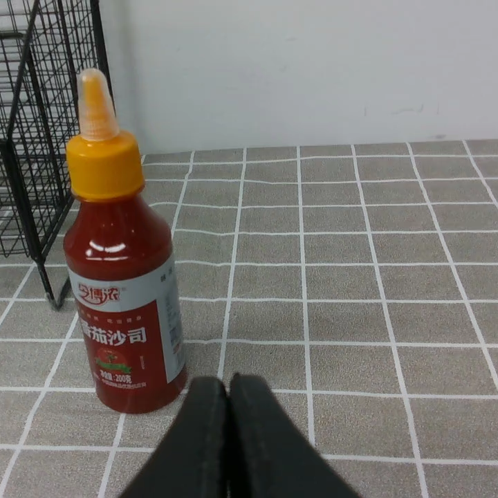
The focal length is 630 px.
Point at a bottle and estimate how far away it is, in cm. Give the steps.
Pixel: (118, 239)
Endpoints: (64, 251), (169, 229)
Apparent span = sqrt((169 - 64)**2 + (251 - 229)**2) = 107 px
Real span ~ 4.9 cm
Distance from the camera = focal length * real span / apparent span = 630 * 4.9 / 107 = 28.9 cm
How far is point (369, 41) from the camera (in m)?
0.53
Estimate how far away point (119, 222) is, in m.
0.27
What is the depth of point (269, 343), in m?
0.36
